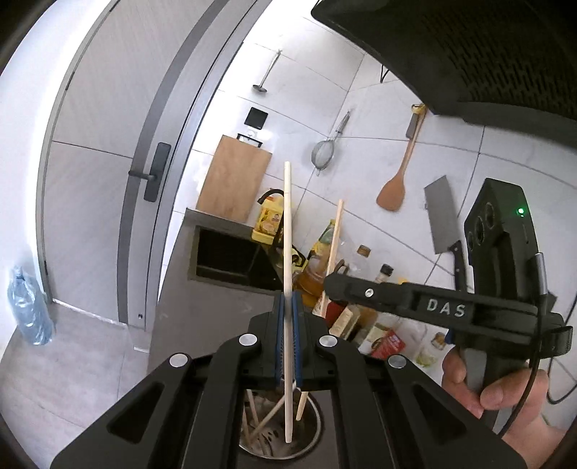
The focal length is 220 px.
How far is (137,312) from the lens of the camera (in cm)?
111.6

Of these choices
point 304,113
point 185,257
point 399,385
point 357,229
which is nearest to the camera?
point 399,385

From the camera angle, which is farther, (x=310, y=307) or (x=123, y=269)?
(x=123, y=269)

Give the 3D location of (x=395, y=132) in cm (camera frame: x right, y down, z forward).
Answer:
(36.2, -37.6, 64.0)

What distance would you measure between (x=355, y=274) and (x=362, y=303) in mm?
448

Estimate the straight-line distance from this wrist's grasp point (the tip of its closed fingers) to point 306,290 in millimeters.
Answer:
588

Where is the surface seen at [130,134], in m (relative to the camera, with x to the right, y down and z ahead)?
(-0.741, -0.497, 0.752)

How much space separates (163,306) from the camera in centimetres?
42.8

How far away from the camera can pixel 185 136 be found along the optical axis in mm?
850

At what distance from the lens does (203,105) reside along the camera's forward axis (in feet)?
2.661

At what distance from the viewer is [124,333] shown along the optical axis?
1070 millimetres

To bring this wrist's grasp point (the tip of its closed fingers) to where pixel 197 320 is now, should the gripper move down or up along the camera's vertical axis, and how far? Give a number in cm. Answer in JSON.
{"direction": "down", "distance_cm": 14.1}

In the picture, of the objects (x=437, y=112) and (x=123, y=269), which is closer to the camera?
(x=437, y=112)

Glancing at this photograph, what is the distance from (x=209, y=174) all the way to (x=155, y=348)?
793 millimetres

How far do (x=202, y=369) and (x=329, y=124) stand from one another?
1.182 meters

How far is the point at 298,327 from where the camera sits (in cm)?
8.8

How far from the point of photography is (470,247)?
0.153m

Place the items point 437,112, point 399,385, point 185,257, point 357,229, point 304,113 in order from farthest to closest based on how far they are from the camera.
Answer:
point 304,113 → point 357,229 → point 185,257 → point 437,112 → point 399,385

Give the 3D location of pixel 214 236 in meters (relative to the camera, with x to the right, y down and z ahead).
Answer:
(-0.342, -0.023, 0.977)

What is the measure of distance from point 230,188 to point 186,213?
242 mm

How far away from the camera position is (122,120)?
70.6cm

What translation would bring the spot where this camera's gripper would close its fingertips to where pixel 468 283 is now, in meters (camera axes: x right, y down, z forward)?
(0.378, 0.054, 0.222)

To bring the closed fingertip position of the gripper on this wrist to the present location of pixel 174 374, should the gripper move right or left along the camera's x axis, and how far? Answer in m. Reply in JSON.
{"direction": "left", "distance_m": 0.037}

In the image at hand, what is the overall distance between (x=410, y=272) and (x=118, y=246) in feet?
4.251

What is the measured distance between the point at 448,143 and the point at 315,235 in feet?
2.115

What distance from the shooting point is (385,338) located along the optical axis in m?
0.451

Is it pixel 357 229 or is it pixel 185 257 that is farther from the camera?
pixel 357 229
